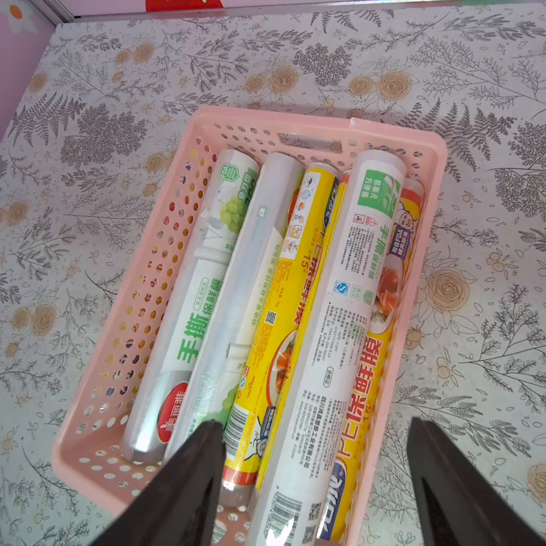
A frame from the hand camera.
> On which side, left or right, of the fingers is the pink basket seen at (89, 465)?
Going by the photo, left.
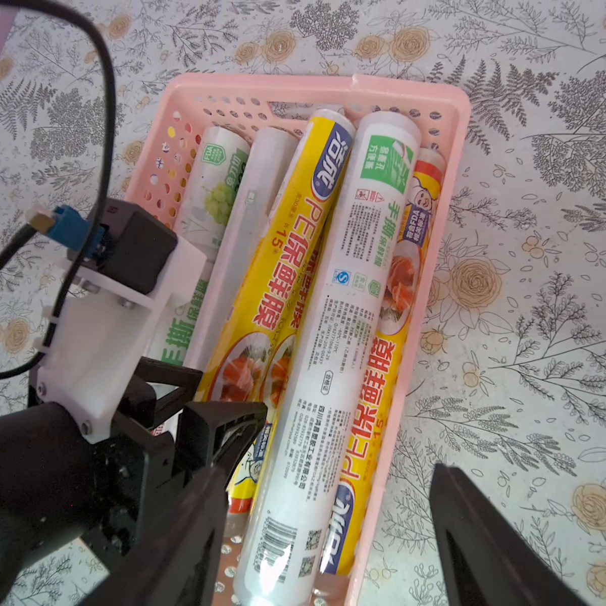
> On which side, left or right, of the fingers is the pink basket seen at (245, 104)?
Going by the photo, left.
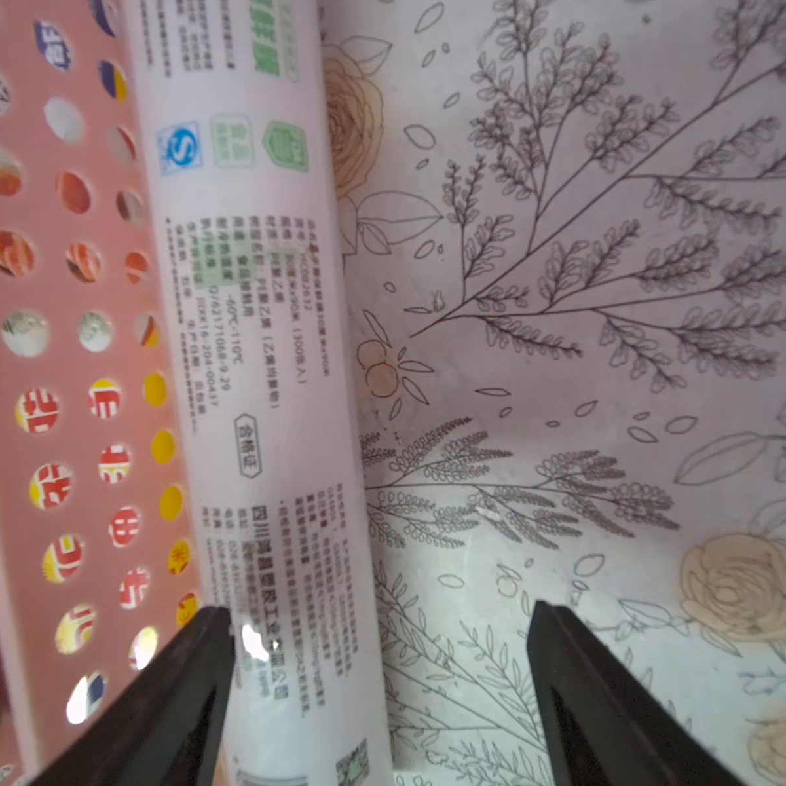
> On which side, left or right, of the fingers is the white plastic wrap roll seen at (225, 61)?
Going by the photo, left.
